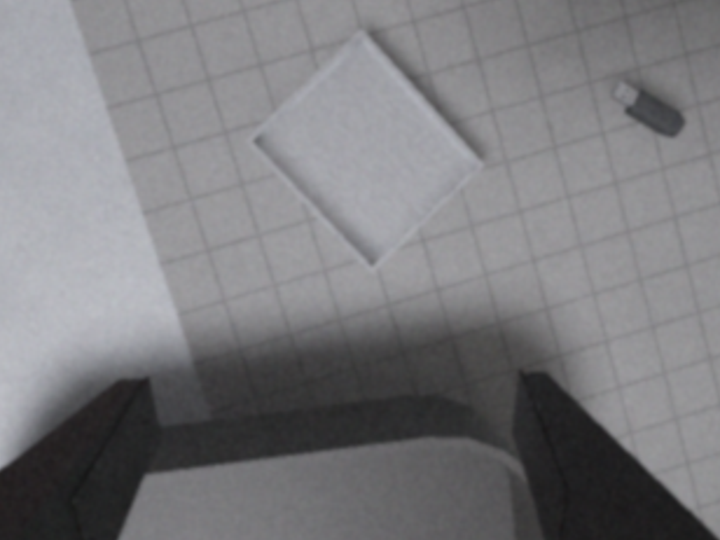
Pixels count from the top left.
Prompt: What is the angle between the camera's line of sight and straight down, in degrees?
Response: 1

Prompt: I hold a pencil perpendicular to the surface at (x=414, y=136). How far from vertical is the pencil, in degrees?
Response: 0

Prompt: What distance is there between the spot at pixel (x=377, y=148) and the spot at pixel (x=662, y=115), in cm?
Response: 15.2

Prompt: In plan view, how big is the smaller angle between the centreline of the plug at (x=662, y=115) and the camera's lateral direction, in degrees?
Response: 28

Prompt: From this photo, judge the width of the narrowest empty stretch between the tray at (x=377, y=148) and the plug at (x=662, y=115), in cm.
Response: 7.9

